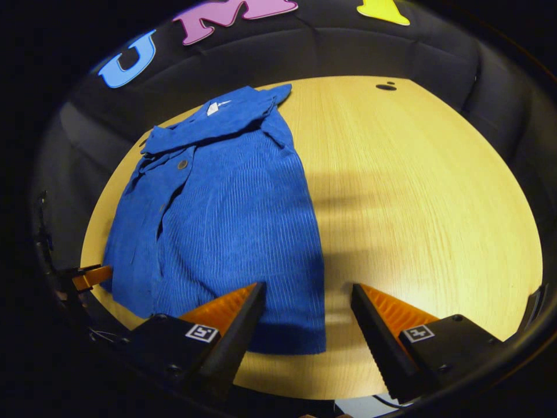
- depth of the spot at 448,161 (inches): 6.7
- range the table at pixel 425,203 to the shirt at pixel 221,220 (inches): 9.0
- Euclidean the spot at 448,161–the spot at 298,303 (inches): 10.9
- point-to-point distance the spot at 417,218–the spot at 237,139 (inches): 12.1
